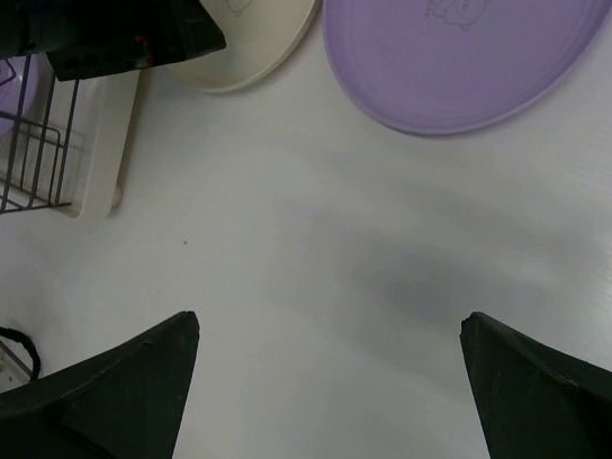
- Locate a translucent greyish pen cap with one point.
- not in the image
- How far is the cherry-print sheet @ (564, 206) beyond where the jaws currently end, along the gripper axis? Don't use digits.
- not in frame
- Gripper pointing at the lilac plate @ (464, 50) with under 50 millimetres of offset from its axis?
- no
